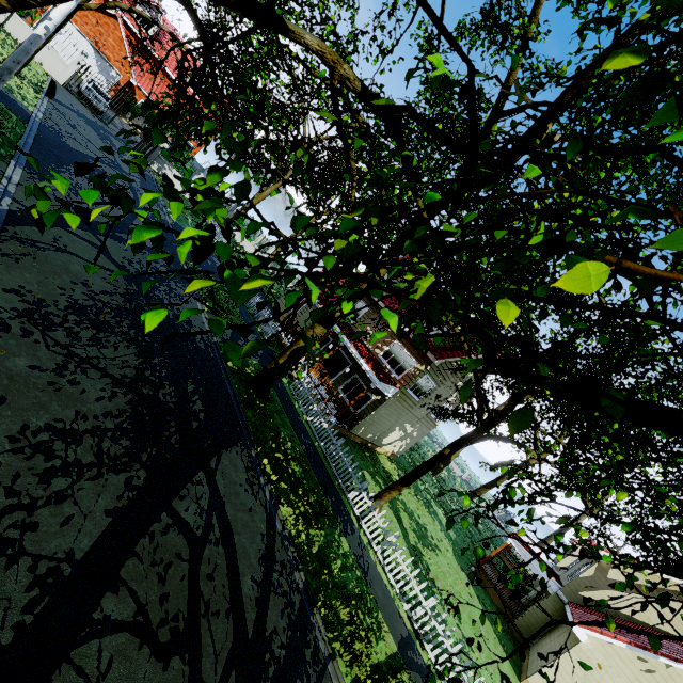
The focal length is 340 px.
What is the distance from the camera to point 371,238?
6.97 feet

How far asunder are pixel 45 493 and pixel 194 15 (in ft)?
26.1

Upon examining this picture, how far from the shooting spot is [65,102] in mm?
19984

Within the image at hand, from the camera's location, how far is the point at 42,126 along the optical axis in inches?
571

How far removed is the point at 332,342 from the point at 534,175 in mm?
19416

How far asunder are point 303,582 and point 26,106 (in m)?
21.1

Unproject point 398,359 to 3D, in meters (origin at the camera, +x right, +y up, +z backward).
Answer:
(3.13, -0.96, -18.70)

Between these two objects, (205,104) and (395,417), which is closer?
(205,104)

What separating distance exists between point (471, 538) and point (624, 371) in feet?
73.8

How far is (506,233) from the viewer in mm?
2250

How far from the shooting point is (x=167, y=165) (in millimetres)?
27766

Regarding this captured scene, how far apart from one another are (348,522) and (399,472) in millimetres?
12106

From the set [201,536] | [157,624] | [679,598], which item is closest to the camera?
[157,624]

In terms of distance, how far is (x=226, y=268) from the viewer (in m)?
1.71

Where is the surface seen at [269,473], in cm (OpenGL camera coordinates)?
(-209, -383, -993)

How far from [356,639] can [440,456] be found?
690 centimetres

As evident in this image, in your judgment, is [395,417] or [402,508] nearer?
[402,508]

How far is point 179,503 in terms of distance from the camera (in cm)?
664

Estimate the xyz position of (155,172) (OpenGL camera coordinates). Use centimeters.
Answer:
(-1502, 1364, -2755)

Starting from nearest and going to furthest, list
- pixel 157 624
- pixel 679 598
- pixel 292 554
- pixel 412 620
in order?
pixel 157 624 → pixel 292 554 → pixel 412 620 → pixel 679 598

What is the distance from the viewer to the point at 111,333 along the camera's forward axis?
856cm

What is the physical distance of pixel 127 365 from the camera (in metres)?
8.21

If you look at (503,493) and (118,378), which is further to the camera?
(118,378)
